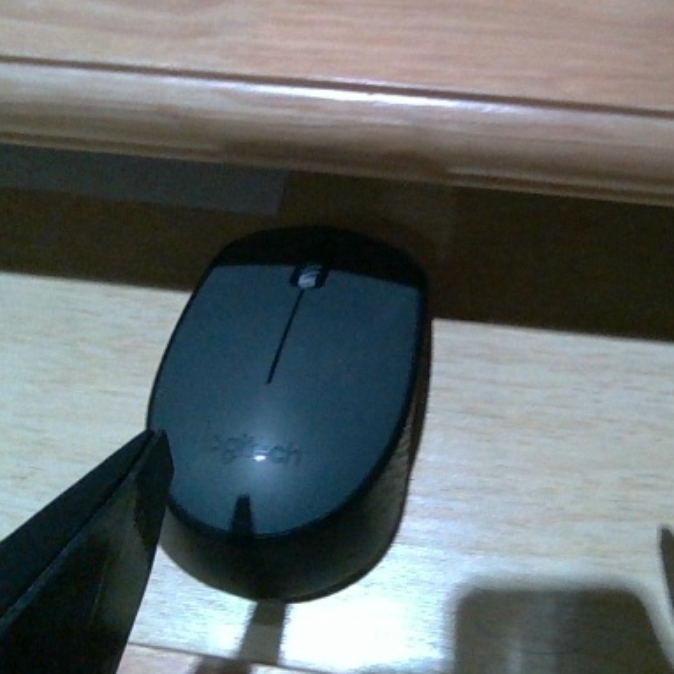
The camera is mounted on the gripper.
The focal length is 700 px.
<question>How far is it, along the gripper's heading, from the fingertips to the black oval mouse? In metres, please. Number only.</question>
<answer>0.048</answer>
<question>Relative to the hand, does the black oval mouse fall on the left or right?</question>
<answer>left</answer>
